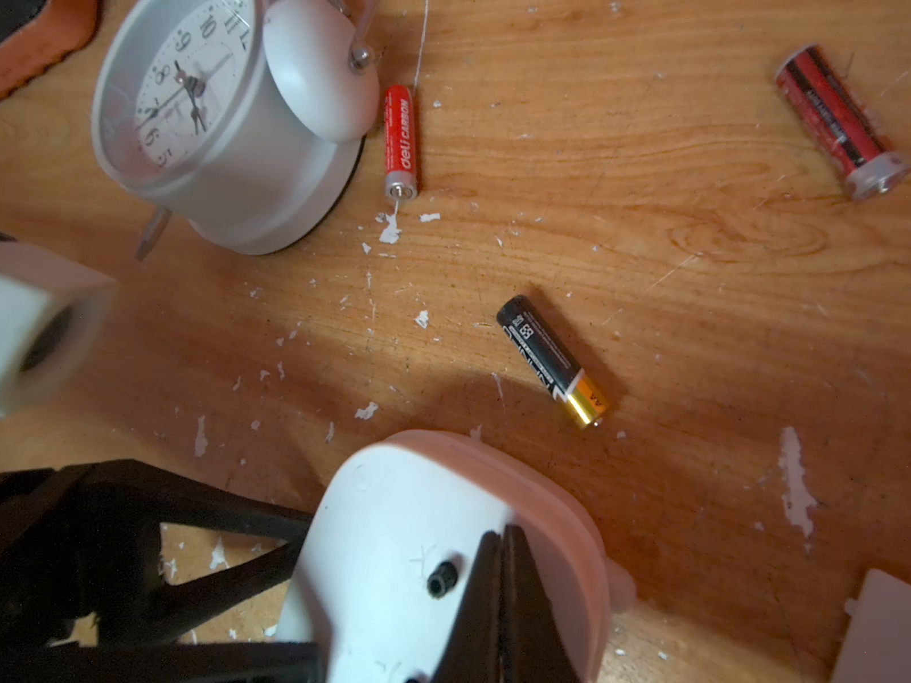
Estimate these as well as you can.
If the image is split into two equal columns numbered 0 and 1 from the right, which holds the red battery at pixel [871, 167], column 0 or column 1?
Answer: column 0
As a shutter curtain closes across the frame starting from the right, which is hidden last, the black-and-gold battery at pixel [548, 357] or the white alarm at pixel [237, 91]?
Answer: the white alarm
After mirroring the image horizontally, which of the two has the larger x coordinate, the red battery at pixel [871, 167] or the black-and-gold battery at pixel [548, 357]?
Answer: the black-and-gold battery
